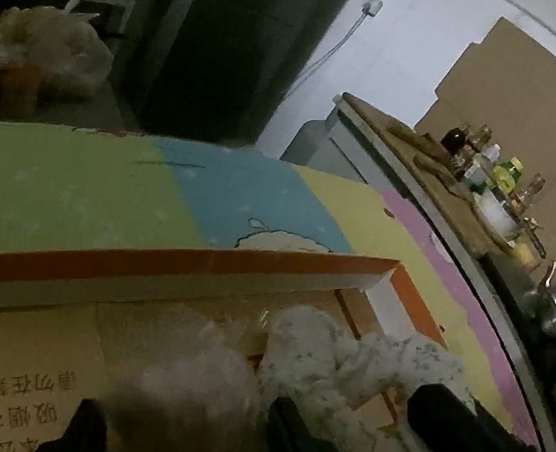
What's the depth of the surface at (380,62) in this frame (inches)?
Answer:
64.8 in.
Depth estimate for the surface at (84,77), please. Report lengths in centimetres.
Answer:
73.3 cm.
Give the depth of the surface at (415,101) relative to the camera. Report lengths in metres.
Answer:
1.523 m.
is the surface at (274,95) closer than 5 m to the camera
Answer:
Yes.
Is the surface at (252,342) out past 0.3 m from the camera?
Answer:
No.
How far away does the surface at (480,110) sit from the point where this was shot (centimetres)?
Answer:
127.6 cm.
